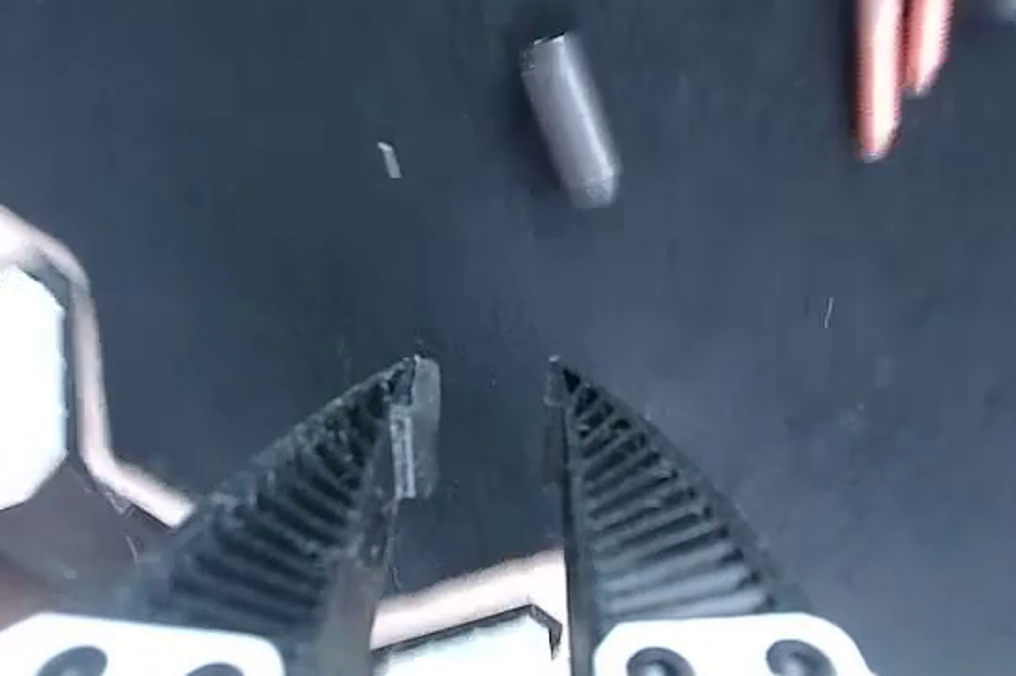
Tell me how long the sleeve at pixel (572, 118) is, end to end. Answer: 4.7 cm
How wide does the sleeve at pixel (572, 118) measure? Answer: 1.7 cm
Depth to the sleeve at pixel (572, 118), please. Answer: 21.6 cm
